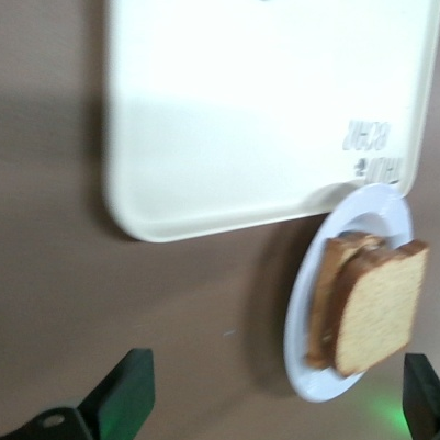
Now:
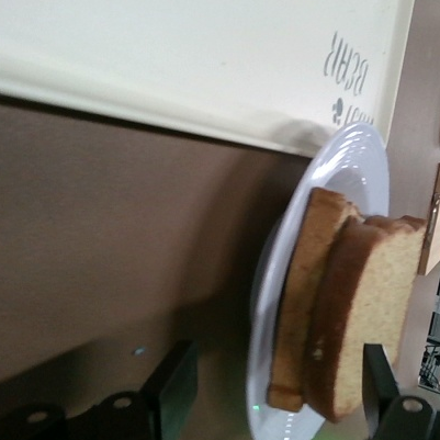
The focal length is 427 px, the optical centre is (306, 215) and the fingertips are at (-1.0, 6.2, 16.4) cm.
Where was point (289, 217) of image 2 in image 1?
[310, 258]
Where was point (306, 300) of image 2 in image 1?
[323, 306]
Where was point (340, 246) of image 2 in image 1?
[342, 275]
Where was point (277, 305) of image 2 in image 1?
[306, 307]
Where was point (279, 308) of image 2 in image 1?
[309, 309]
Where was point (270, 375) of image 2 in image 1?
[304, 347]
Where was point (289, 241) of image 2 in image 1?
[310, 273]
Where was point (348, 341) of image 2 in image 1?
[345, 332]
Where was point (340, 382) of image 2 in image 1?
[343, 355]
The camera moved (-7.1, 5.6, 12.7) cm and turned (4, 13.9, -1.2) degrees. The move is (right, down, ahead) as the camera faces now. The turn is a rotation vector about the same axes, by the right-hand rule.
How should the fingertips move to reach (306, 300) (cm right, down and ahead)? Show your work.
Match in image 1: (323, 306)
Lens distortion: small
With the camera's turn undone = (323, 306) rotated by (-4, -13.9, 1.2) degrees = (215, 339)
Shift in x = 215 − 306 = -91 px
Pixels from centre = 215 − 306 = -91 px
Depth = (focal length × move right − pixels from centre × move ahead) / shift = (427 × (-7.1) − (-91) × 12.7) / (-91) = (-3031.7 − (-1155.7)) / (-91) = -1876 / (-91) = 20.6 cm
Right of the camera = (x − centre x) × depth / focal length = (306 − 306) × 20.6 / 427 = 0.0 cm
Down from the camera = (y − centre y) × depth / focal length = (300 − 215) × 20.6 / 427 = 4.1 cm
From the fingertips = (right, down, depth) − fingertips = (0.0, 4.1, 20.6) − (-1.0, 6.2, 16.4) = (1.0, -2.1, 4.2) cm
Would closing now pinch that exact spot? no
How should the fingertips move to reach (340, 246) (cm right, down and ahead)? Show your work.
Match in image 1: (342, 275)
Lens distortion: small
With the camera's turn undone = (342, 275) rotated by (-4, -13.9, 1.2) degrees = (236, 306)
Shift in x = 236 − 340 = -104 px
Pixels from centre = 236 − 306 = -70 px
Depth = (focal length × move right − pixels from centre × move ahead) / shift = (427 × (-7.1) − (-70) × 12.7) / (-104) = (-3031.7 − (-889)) / (-104) = -2142.7 / (-104) = 20.6 cm
Right of the camera = (x − centre x) × depth / focal length = (340 − 306) × 20.6 / 427 = 1.6 cm
Down from the camera = (y − centre y) × depth / focal length = (246 − 215) × 20.6 / 427 = 1.5 cm
From the fingertips = (right, down, depth) − fingertips = (1.6, 1.5, 20.6) − (-1.0, 6.2, 16.4) = (2.6, -4.7, 4.2) cm
Would closing now pinch that exact spot? no
